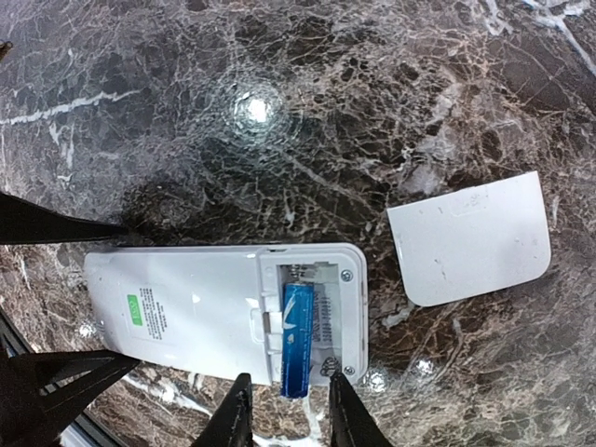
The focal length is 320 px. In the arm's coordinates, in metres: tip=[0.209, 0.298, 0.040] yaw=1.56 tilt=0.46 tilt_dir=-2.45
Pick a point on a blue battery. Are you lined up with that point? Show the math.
Blue battery: at (299, 295)
Going straight down, the gripper lands at: (299, 370)
Offset right in the image ≈ -0.002 m
Offset up in the image ≈ 0.026 m
Image right, in the arm's axes = (cos(yaw), sin(yaw)) = (cos(1.56), sin(1.56)) = (0.011, 1.000)
Image up, in the arm's axes = (-sin(yaw), cos(yaw)) = (-1.000, 0.011)
Move = offset right · image right + offset up · image up = -0.002 · (0.011, 1.000) + 0.026 · (-1.000, 0.011) = (-0.026, -0.002) m
New position = tip + move = (0.209, 0.298) + (-0.026, -0.002) = (0.183, 0.296) m
Distance to move = √((-0.026)² + (-0.002)²) = 0.026 m
Lined up (within 0.02 m)? 0.026 ≥ 0.02, so no
